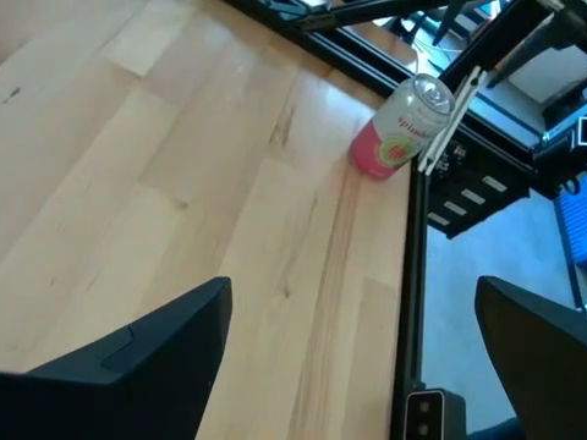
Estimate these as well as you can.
**For my lab report, what is the width of the can? Tell me briefly.**
Best guess: 6.2 cm.

**How long is the can physically? Tell me briefly.**
Roughly 13.0 cm at its longest.

